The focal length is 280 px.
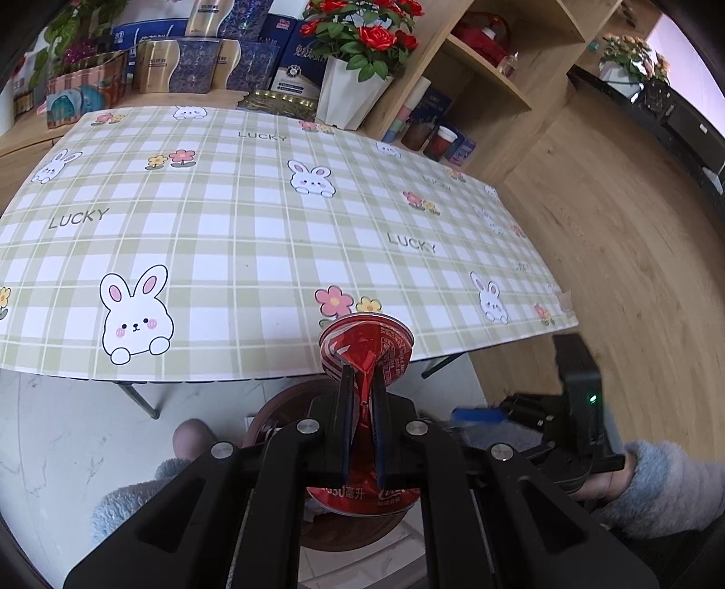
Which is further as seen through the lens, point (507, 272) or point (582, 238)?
point (582, 238)

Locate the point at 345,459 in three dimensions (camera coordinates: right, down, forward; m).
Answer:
(-0.004, 0.043, 0.068)

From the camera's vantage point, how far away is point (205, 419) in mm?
552

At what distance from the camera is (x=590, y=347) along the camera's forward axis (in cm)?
63.0

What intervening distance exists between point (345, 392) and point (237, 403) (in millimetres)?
640

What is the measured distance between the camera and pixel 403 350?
13.2 centimetres

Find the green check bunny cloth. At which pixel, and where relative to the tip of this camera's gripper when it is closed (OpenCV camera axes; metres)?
(254,218), offset (-0.125, -0.132, 0.171)

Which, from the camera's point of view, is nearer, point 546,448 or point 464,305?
point 546,448

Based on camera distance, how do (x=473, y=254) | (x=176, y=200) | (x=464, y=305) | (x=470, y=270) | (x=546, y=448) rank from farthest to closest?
(x=473, y=254), (x=470, y=270), (x=464, y=305), (x=176, y=200), (x=546, y=448)

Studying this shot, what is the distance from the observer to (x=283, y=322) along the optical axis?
248 mm

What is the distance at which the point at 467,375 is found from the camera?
992mm

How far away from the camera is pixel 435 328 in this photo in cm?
33.0

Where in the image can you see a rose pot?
[354,91]

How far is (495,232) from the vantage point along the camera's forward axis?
0.62 meters

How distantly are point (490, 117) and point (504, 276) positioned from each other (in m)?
0.68

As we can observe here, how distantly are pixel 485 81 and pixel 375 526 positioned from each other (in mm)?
1317

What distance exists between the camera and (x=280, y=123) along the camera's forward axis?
18.52 inches

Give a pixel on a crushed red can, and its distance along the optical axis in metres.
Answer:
[366, 354], 0.122 metres

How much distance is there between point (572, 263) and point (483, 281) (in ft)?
1.70

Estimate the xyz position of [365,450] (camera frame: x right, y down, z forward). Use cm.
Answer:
(0.2, 5.7, 9.7)

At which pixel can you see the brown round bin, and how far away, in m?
[290, 403], 0.373 m
